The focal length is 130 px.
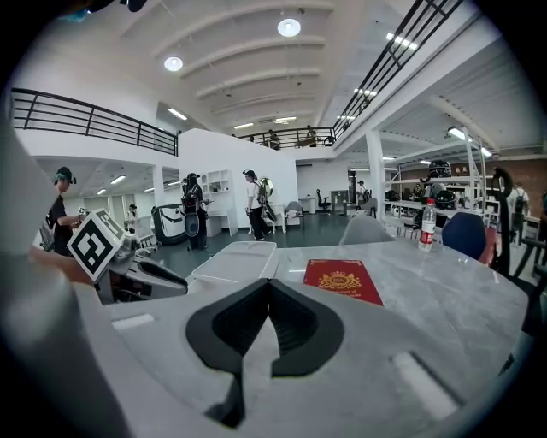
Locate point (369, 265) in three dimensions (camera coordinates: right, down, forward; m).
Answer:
(0.364, 0.185, 0.389)

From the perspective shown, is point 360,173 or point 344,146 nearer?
point 344,146

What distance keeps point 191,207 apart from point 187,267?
1278 millimetres

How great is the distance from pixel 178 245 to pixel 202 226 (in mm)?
1009

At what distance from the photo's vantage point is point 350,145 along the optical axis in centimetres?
320.5

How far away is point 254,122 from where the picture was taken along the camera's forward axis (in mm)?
6641

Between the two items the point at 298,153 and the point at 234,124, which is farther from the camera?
the point at 234,124

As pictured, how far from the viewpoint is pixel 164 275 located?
173 millimetres

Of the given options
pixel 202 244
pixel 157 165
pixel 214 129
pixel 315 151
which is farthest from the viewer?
pixel 214 129

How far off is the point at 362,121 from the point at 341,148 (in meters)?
1.655

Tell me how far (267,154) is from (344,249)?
3.440m

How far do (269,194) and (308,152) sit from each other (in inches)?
103.78

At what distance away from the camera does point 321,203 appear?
5.648 m

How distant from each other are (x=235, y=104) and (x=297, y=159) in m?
4.480

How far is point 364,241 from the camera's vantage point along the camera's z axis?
0.823m

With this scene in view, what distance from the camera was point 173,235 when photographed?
9.372ft

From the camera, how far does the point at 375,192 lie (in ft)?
7.975

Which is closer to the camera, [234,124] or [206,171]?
[206,171]

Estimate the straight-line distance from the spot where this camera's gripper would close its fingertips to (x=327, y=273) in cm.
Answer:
29.6

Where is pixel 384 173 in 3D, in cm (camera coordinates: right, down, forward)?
(252.9, -94.2, 225.3)

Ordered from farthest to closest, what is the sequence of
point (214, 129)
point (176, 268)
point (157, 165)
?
1. point (214, 129)
2. point (157, 165)
3. point (176, 268)

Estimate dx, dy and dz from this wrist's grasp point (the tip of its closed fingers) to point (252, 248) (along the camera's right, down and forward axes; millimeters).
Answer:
(-61, 69, 358)

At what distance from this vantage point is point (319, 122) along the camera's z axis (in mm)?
5792

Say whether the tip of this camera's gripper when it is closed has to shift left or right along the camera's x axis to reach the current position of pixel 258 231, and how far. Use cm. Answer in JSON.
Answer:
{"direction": "left", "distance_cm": 26.8}

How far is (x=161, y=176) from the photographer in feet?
10.424

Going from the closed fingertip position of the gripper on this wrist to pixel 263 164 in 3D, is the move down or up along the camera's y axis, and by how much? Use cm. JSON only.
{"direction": "up", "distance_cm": 147.6}

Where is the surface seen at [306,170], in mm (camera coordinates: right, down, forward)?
(1603, -2022, 5529)
